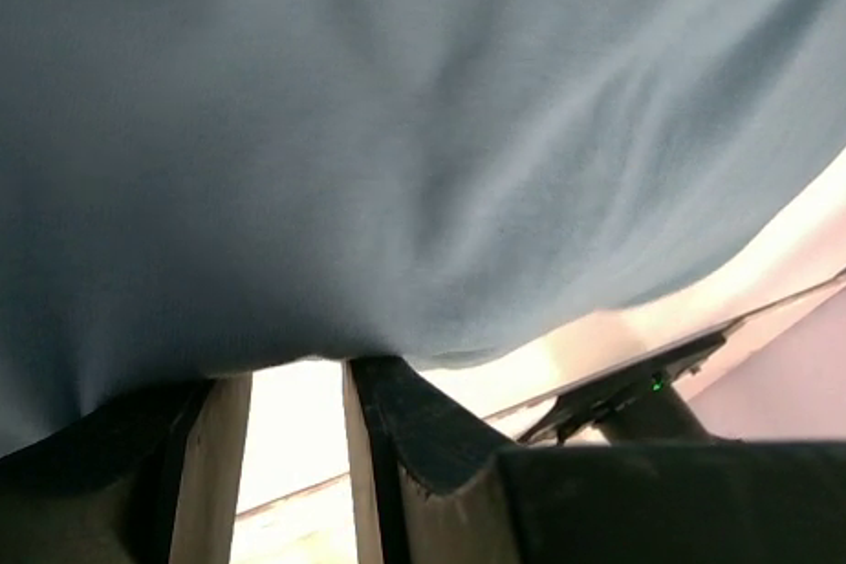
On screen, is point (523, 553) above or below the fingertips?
below

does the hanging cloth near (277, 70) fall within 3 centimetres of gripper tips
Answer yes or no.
no

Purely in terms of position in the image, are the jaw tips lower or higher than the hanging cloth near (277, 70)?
lower

